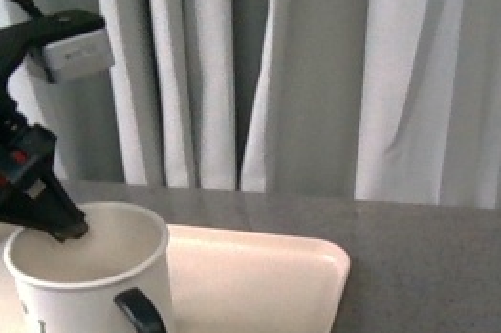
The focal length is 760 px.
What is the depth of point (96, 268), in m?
0.49
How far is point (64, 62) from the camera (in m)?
0.41
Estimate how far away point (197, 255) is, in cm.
61.1
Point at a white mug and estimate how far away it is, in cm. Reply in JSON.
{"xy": [94, 289], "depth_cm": 41.6}
